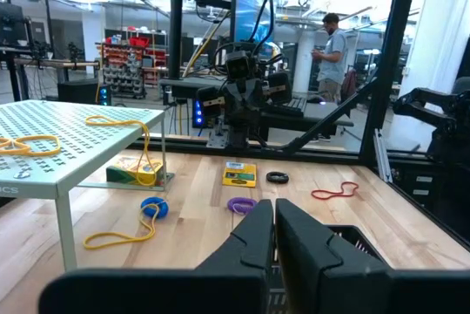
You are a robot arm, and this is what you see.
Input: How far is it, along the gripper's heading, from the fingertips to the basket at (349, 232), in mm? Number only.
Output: 218
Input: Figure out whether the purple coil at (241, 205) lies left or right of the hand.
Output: left
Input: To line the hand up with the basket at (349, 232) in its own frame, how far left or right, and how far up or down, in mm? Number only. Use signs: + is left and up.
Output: [-121, -160]
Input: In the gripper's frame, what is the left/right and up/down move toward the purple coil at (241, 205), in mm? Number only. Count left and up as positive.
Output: [25, -196]
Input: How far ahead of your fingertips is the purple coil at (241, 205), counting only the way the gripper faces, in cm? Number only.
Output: 35.5
